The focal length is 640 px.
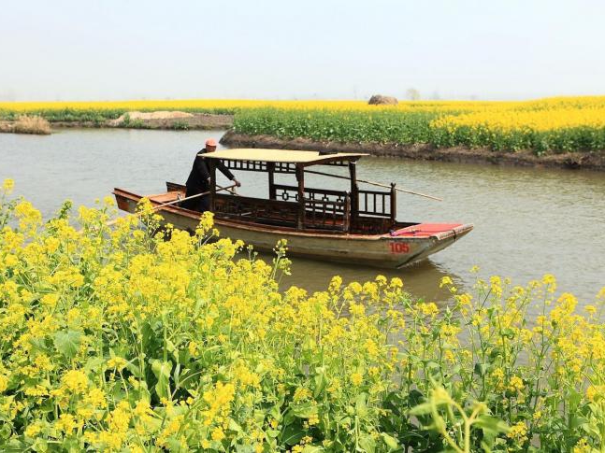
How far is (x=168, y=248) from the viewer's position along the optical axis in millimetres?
5493

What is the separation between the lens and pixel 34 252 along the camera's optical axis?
4722mm

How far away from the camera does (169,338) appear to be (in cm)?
415

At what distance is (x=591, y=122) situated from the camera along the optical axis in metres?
23.7

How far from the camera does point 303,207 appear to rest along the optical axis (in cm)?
1161

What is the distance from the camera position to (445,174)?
74.0ft

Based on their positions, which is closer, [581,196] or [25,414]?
[25,414]

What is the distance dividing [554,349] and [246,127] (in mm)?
32067

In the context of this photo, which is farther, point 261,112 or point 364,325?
point 261,112

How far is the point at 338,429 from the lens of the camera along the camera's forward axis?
3762 millimetres

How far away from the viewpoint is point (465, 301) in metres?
4.49

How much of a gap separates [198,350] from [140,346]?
379 mm

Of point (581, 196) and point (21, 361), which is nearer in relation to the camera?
point (21, 361)

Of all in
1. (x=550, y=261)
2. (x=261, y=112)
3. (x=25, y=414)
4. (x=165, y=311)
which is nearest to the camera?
(x=25, y=414)

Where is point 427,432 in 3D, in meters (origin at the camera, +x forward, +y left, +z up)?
(4.02, -0.78, -1.29)

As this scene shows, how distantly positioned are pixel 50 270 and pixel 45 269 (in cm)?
28

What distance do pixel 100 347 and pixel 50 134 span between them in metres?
43.5

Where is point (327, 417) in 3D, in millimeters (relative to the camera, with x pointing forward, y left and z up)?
(3831, -151, -1142)

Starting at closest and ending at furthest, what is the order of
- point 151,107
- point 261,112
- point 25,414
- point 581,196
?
point 25,414, point 581,196, point 261,112, point 151,107

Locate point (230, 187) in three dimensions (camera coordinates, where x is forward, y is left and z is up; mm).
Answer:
(13545, 1530, 835)

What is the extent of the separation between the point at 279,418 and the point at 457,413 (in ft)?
3.78

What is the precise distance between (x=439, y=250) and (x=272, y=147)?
2155 cm

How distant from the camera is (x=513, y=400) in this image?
190 inches
